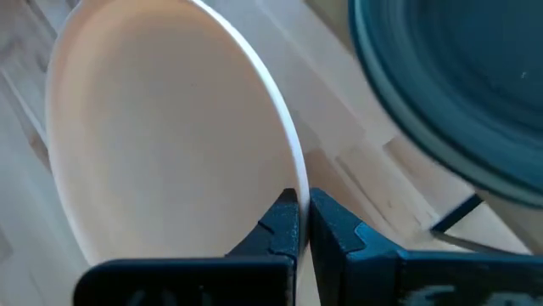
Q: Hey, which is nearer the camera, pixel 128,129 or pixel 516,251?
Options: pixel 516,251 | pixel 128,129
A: pixel 128,129
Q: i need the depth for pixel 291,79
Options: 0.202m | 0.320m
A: 0.320m
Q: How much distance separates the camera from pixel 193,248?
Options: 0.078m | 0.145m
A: 0.145m
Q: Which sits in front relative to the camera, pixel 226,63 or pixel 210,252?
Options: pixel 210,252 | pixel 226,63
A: pixel 226,63
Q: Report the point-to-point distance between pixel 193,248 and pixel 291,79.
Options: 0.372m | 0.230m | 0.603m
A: 0.230m
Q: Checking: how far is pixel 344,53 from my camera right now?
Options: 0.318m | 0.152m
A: 0.318m
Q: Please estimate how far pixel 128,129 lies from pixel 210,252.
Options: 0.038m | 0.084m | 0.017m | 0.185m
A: 0.084m
